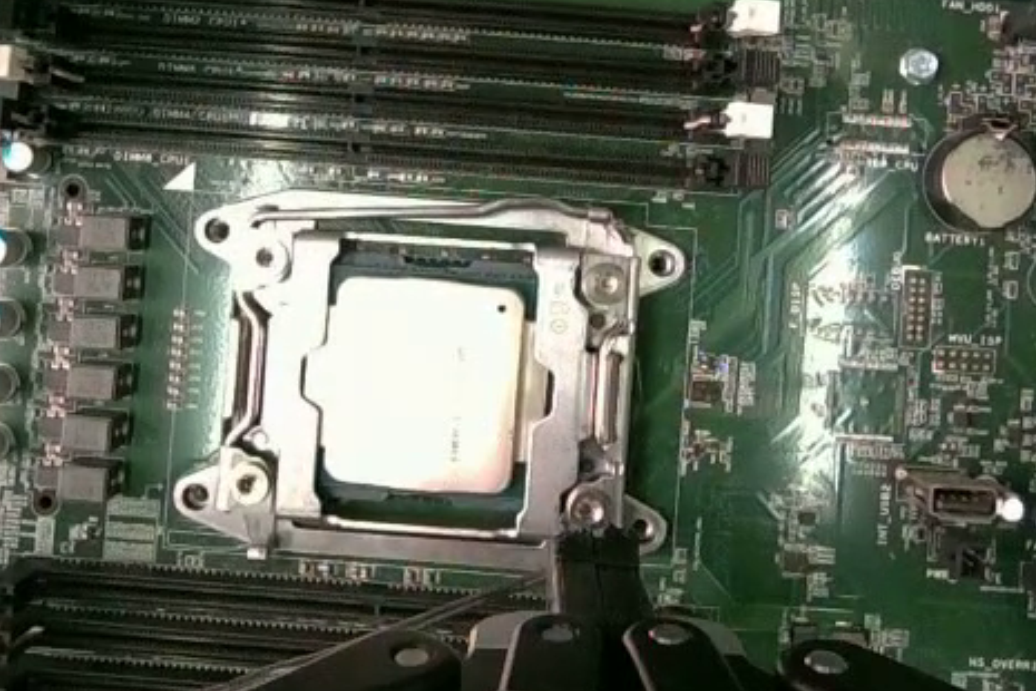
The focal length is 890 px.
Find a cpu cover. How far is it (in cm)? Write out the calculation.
Location: (259, 339)
Edge pixels: (419, 566), (442, 201)
Span in pixels = √((442 − 419)² + (566 − 201)²) = 366 px
Actual span ≈ 7.6 cm
Distance = focal length × actual span ÷ span in pixels = 890 × 7.6 ÷ 366 = 18.5 cm
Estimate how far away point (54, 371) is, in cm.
18.5
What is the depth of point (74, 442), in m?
0.179
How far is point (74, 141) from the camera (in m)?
0.185
